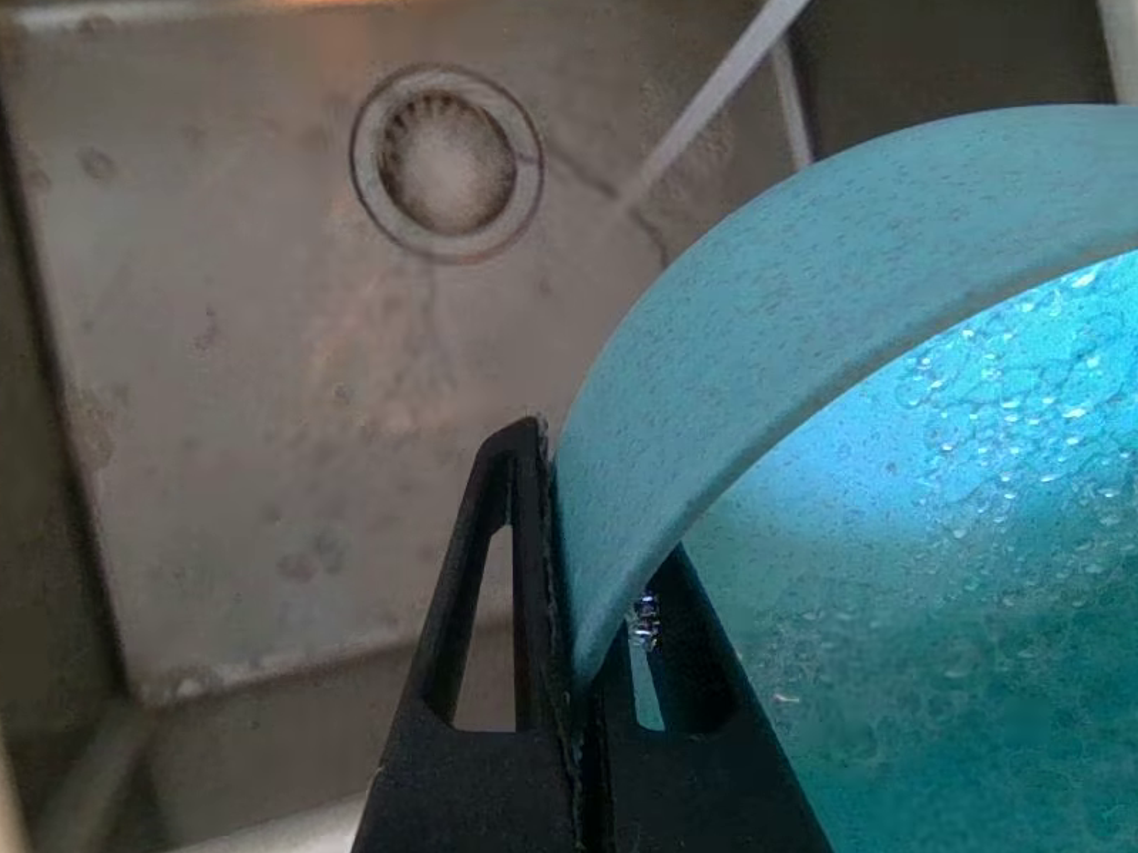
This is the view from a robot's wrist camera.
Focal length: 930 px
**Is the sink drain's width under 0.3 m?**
Yes

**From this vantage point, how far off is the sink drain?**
0.533 m

